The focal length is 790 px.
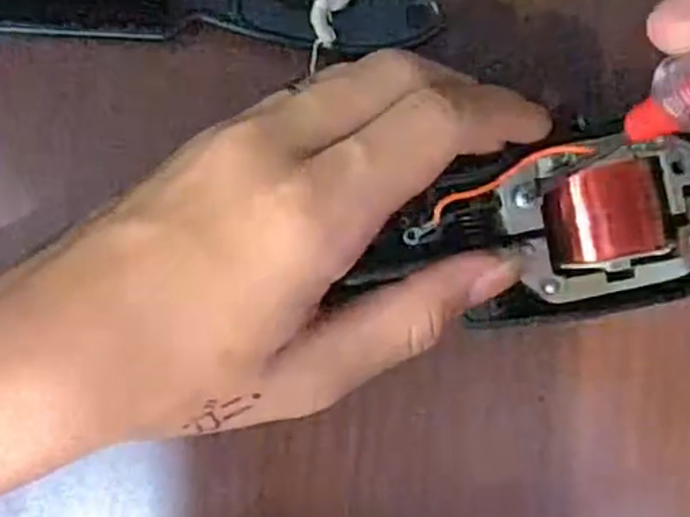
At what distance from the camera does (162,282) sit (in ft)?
0.602

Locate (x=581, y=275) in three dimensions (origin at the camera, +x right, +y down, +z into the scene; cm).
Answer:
(6.6, 0.4, 22.8)

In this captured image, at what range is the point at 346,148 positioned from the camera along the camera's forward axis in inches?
7.17

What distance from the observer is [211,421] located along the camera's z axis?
0.195 m

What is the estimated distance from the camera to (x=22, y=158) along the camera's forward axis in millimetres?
226

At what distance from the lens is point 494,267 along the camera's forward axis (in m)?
0.211

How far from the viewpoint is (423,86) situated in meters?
0.197

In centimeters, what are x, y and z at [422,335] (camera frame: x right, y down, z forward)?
(1.9, 1.9, 20.3)

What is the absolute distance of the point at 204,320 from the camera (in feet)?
0.598

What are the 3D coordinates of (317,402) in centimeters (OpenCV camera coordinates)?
(-0.7, 3.5, 20.1)

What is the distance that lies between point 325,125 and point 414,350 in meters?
0.061

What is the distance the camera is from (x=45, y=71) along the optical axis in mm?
226

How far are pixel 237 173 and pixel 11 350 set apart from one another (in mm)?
68

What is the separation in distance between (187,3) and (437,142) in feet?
0.301

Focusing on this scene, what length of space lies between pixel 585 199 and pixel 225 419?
0.381 feet

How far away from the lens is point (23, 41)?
224 mm

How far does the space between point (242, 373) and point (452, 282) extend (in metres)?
0.059
